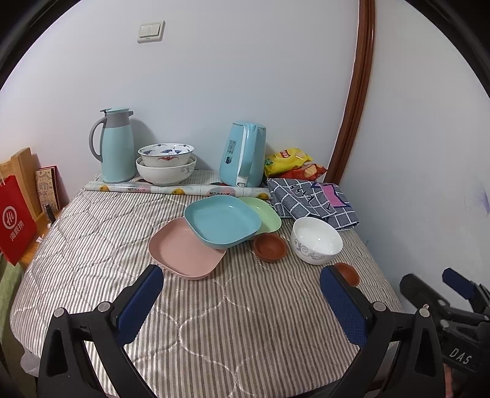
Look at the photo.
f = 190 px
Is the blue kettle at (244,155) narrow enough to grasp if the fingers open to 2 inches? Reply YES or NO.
NO.

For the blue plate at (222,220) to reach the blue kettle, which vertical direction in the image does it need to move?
Up.

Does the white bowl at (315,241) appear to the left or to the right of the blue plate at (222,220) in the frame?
Right.

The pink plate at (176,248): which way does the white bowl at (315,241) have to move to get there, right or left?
Left.

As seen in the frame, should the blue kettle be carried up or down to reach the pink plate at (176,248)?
Down.

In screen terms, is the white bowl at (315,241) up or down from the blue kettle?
Down.

